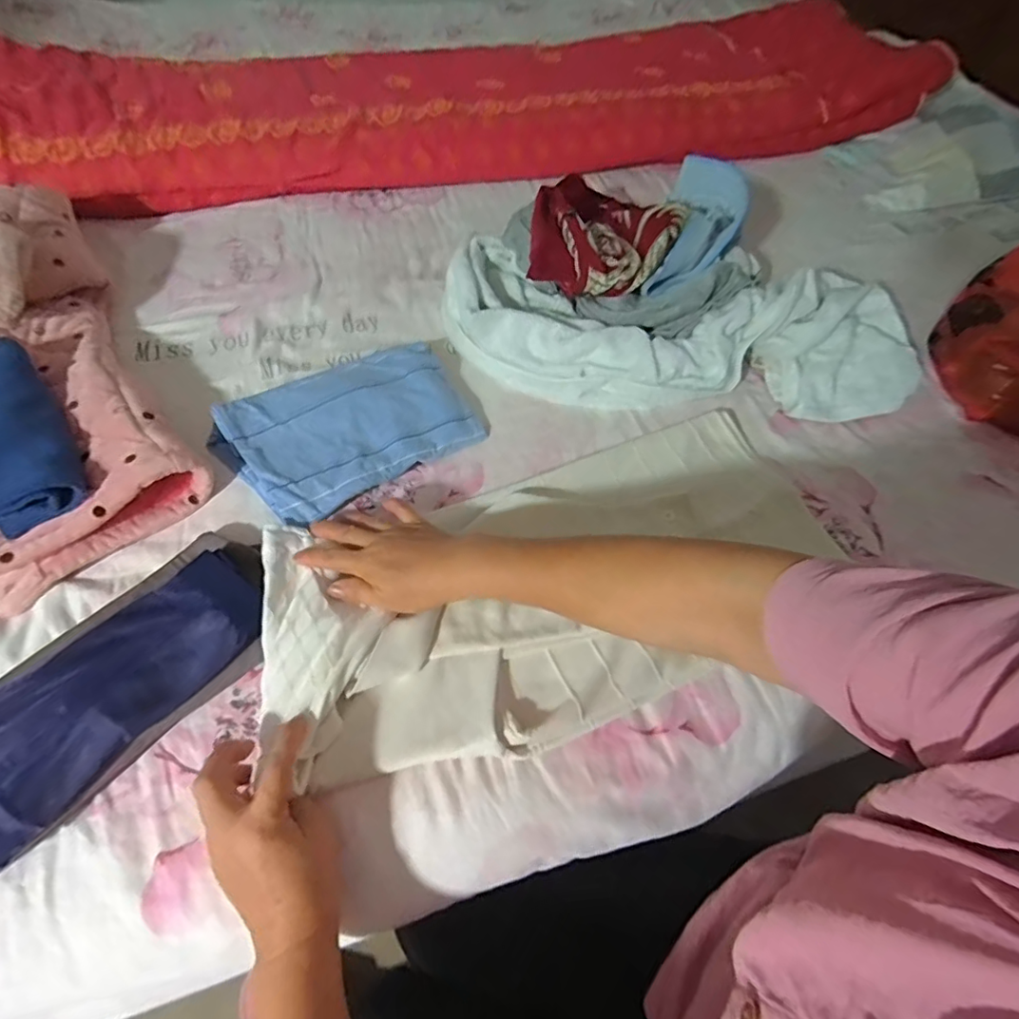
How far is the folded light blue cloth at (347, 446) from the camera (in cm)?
57.4
